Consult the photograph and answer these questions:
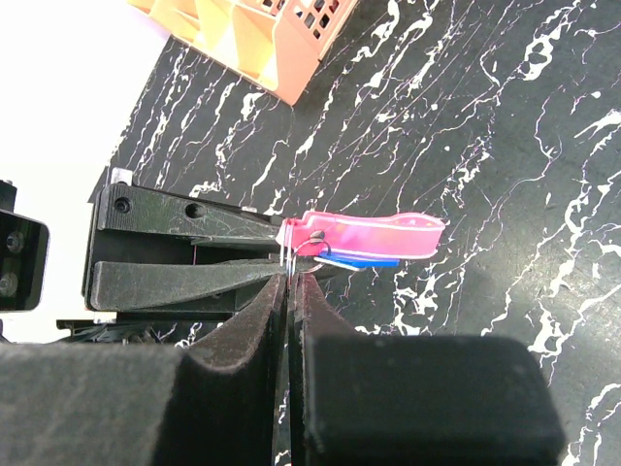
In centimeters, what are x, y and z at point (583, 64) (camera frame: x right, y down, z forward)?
(23.8, -15.0, 33.0)

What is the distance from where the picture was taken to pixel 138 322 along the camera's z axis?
0.199 metres

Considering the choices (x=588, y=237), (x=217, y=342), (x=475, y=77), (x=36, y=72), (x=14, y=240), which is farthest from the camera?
(x=36, y=72)

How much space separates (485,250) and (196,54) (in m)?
0.530

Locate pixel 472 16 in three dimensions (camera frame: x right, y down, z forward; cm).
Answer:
(16.5, -22.6, 38.8)

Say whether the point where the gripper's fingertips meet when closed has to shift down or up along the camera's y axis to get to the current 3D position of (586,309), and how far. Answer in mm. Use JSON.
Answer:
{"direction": "down", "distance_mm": 41}

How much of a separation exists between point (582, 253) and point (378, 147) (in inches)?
8.49

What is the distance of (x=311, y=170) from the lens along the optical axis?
460mm

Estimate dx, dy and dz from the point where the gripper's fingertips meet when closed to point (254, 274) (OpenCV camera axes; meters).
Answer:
(-0.019, 0.001, 0.032)

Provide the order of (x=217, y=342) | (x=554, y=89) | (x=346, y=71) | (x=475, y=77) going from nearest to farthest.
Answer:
(x=217, y=342) < (x=554, y=89) < (x=475, y=77) < (x=346, y=71)

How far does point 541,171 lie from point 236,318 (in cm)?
33.5

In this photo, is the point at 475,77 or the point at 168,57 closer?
the point at 475,77

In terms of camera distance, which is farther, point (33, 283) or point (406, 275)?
point (406, 275)

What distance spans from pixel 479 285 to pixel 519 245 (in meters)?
0.049

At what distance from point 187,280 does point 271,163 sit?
1.100ft

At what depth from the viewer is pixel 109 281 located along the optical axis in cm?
17.2

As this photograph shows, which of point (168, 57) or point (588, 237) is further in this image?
point (168, 57)

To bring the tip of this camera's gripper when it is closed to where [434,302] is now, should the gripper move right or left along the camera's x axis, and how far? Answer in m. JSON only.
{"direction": "right", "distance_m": 0.125}

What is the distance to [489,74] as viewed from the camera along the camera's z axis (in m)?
0.369

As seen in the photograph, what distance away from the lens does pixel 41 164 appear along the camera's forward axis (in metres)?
0.656

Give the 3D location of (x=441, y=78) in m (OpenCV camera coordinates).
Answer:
(0.135, -0.165, 0.394)

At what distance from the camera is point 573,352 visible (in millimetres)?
302

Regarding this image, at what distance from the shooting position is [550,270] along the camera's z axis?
318 mm

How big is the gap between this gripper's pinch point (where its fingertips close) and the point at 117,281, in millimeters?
84

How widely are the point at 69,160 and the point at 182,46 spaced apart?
0.955 ft

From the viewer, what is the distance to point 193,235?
0.604ft

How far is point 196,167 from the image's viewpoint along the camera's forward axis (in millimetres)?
568
